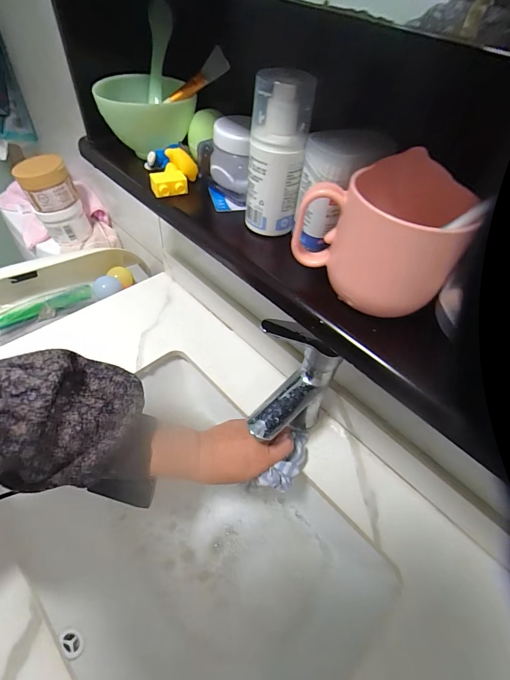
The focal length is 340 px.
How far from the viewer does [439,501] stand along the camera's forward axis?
0.444 meters

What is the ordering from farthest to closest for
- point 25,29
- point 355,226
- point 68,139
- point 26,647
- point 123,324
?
1. point 68,139
2. point 25,29
3. point 123,324
4. point 26,647
5. point 355,226

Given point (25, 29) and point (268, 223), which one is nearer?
point (268, 223)

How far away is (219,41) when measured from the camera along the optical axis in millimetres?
321

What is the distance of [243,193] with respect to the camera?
13.23 inches

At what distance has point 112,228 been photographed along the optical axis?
0.804 meters

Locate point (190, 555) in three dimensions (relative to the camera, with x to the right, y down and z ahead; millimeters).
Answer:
(-90, 301, 477)

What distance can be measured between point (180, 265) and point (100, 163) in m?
0.261

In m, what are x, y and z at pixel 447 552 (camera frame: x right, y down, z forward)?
(0.239, 0.262, 0.423)

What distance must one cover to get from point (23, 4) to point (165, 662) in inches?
41.95

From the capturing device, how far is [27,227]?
0.838 metres

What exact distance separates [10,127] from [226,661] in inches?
45.15

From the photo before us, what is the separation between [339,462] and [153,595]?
0.988ft

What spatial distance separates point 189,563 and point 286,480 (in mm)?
194

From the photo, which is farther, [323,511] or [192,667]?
[323,511]

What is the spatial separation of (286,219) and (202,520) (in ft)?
1.440

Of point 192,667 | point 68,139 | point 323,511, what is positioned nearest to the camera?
point 192,667

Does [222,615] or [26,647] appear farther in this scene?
[222,615]

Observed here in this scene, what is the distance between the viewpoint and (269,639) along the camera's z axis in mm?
412

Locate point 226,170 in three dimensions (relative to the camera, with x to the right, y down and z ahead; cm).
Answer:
(-2.8, -16.3, 33.0)

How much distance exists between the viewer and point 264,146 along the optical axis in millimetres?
256

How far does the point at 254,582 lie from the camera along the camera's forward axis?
461 millimetres

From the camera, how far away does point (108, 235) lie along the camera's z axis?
80.2cm
